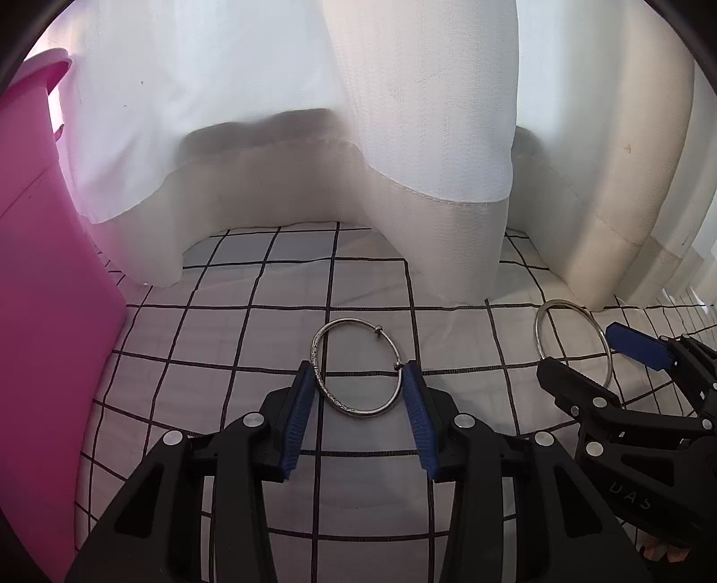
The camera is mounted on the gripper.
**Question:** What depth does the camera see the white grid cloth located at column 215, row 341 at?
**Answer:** Roughly 5.5in.

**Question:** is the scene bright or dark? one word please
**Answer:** bright

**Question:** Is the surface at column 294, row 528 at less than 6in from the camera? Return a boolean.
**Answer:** True

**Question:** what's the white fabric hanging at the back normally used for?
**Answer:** covering a window

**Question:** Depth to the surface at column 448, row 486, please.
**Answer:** Roughly 3.7in.

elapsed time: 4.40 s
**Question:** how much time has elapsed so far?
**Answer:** 4.40 s have elapsed.

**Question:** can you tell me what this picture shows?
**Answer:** two black grippers with blue pads are by thin metal rings on a white cloth with a black grid, with a pink container on the left and white curtains behind.

